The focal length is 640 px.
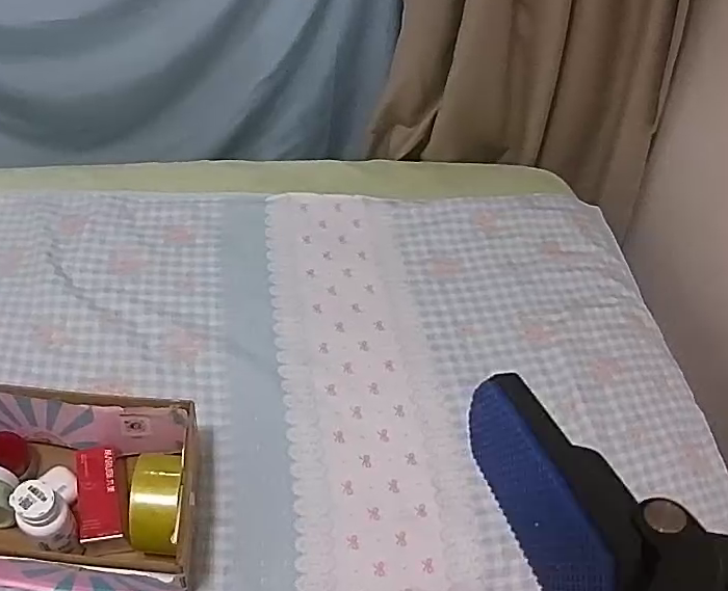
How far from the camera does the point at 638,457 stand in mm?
680

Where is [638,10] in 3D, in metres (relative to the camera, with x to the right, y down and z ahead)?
(0.475, -0.435, 0.902)

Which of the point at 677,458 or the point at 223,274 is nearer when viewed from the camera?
the point at 677,458

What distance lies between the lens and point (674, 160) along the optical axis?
0.977 meters

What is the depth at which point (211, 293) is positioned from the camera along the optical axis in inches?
31.15

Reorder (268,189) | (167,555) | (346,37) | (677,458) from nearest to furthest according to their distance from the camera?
(167,555)
(677,458)
(268,189)
(346,37)

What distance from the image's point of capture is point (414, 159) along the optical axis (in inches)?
42.37

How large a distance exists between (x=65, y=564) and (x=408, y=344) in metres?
0.464

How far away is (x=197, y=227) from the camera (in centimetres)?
86.4

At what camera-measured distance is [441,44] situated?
0.903 m

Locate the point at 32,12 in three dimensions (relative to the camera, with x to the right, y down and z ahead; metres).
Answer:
(-0.573, -0.498, 0.930)

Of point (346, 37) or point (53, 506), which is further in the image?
point (346, 37)

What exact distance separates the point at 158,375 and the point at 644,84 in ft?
2.830

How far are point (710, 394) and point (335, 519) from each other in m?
0.652

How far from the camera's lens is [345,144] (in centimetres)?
125.8

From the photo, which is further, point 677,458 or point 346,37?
point 346,37

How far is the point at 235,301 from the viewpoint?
787mm

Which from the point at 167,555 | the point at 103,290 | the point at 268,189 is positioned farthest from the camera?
the point at 268,189

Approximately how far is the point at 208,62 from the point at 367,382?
2.255 ft

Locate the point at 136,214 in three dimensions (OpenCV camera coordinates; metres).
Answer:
(-0.325, -0.114, 0.867)

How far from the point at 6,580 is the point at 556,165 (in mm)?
1070

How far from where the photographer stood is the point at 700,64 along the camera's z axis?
2.856 ft

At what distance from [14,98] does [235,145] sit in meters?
0.453
